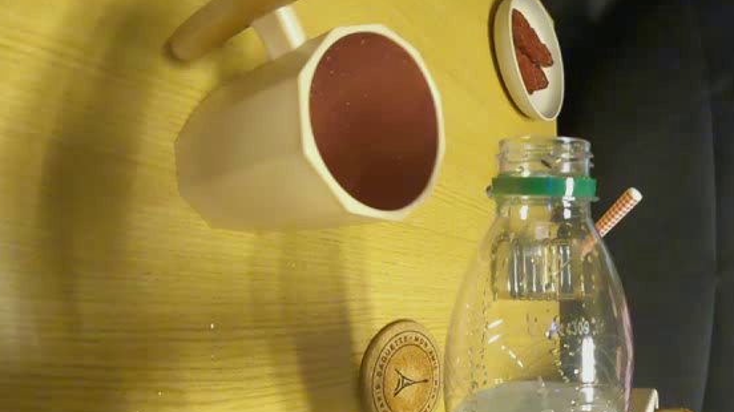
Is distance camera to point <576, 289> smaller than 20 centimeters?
Yep.
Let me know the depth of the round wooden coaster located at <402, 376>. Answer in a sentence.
By my estimate, the round wooden coaster located at <402, 376> is 27.6 centimeters from the camera.
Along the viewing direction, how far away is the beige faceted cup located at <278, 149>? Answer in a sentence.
The range from the camera to the beige faceted cup located at <278, 149> is 13.8 centimeters.
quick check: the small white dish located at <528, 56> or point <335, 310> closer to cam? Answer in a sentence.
Of the small white dish located at <528, 56> and point <335, 310>, nearest the camera position is point <335, 310>.
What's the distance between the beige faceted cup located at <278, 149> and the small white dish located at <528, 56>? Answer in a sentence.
Measured in 3D, the distance from the beige faceted cup located at <278, 149> to the small white dish located at <528, 56> is 54.8 centimeters.
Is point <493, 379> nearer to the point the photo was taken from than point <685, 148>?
Yep.
